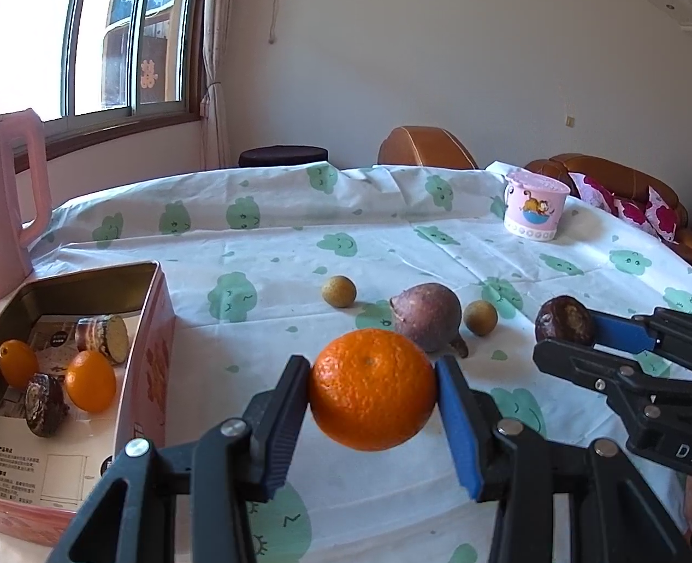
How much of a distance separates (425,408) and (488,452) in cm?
3.5

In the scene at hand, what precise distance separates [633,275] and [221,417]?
47.8 cm

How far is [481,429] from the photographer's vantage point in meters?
0.074

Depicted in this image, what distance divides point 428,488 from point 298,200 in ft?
1.218

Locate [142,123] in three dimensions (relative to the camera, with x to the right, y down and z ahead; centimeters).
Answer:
(-110.4, -83.1, 139.9)

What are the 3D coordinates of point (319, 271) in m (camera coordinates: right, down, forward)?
(-0.025, -0.010, 0.318)

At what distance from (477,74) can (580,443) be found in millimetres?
2687

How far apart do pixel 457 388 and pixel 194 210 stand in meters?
0.393

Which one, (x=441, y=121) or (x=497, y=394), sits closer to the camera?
(x=497, y=394)

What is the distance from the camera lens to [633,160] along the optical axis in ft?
7.251

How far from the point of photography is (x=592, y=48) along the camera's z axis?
1.765 meters

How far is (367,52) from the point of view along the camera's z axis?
2.046 m

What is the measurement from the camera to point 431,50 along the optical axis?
6.564ft

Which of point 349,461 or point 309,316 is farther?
point 309,316

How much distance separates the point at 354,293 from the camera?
0.876ft

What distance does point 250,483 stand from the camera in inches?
2.54

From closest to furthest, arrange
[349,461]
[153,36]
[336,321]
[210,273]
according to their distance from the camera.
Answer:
[349,461], [336,321], [210,273], [153,36]

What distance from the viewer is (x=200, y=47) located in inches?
67.58

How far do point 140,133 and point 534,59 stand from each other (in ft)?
9.278

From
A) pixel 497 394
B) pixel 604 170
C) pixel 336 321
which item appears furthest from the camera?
pixel 604 170

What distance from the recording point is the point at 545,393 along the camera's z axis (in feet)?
0.603

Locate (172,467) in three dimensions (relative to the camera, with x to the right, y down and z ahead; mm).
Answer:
(-44, 46, 66)

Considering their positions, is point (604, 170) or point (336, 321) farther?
point (604, 170)
